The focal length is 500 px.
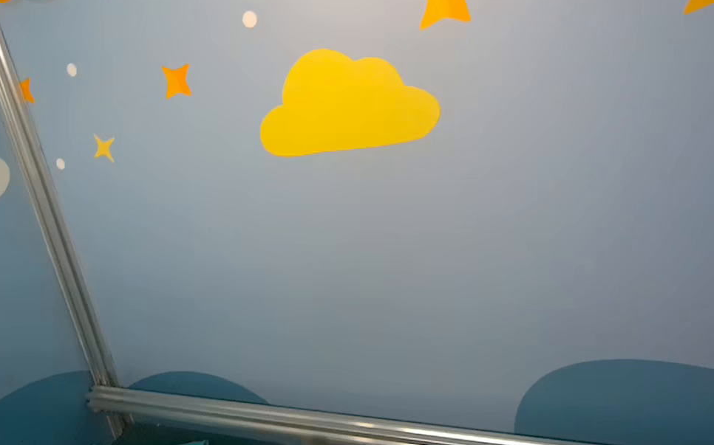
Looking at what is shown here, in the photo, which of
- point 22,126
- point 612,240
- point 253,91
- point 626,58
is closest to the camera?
point 626,58

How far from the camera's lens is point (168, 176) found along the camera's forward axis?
2.490ft

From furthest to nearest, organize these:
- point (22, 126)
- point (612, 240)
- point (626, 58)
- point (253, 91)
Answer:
point (22, 126) → point (253, 91) → point (612, 240) → point (626, 58)

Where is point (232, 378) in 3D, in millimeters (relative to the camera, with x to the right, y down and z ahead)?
(-226, 259, 881)

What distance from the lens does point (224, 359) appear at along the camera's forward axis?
867mm

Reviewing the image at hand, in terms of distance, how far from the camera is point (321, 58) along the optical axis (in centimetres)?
62.1

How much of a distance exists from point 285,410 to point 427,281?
350mm

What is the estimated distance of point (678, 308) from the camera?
607 millimetres

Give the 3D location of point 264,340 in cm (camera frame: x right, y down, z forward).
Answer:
(-15.7, 18.2, 82.3)

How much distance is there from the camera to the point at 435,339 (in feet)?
2.376

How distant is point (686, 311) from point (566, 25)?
0.321 m

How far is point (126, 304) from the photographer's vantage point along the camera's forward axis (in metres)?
0.892

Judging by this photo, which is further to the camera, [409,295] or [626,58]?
[409,295]

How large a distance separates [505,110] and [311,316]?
39.8cm

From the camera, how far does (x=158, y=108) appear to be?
2.356 feet

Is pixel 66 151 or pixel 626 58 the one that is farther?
pixel 66 151

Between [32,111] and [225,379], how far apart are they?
56.0 centimetres

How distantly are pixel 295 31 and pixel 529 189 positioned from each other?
33.4 centimetres

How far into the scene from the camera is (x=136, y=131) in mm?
746

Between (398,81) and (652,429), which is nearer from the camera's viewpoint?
(398,81)

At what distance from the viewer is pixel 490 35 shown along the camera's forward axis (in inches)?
21.96

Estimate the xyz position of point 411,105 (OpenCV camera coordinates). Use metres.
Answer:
(0.062, -0.134, 0.610)

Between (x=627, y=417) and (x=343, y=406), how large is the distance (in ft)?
1.273
